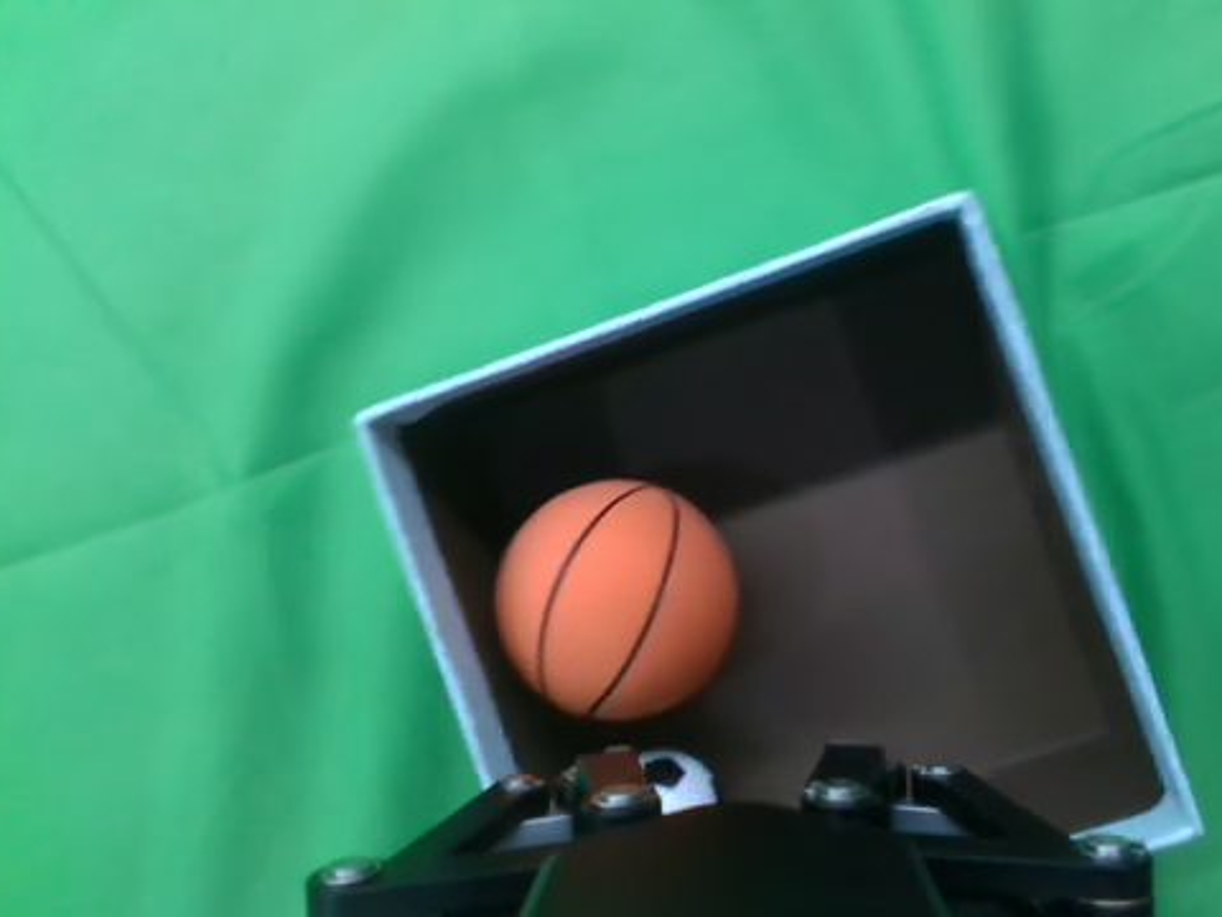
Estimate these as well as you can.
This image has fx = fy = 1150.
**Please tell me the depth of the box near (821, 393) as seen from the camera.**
around 0.322m

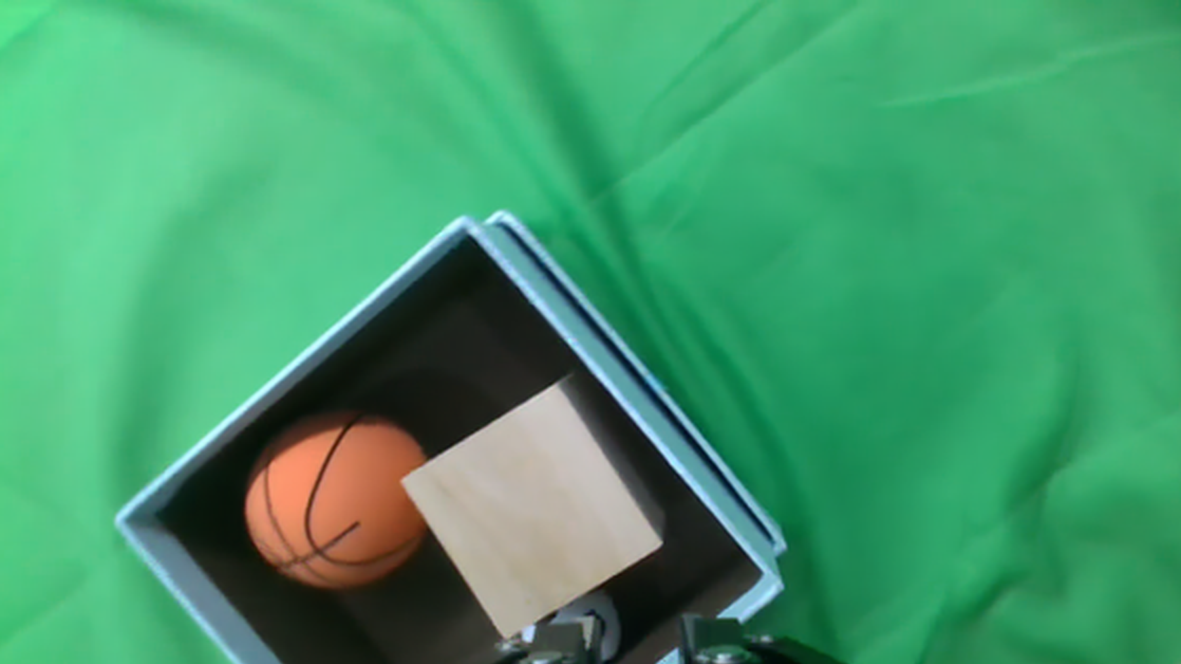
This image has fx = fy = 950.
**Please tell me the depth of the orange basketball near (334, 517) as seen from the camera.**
around 0.301m

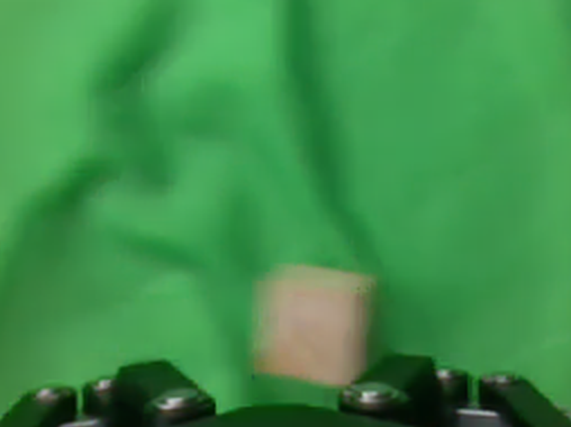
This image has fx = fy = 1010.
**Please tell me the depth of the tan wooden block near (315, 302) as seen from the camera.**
around 0.330m

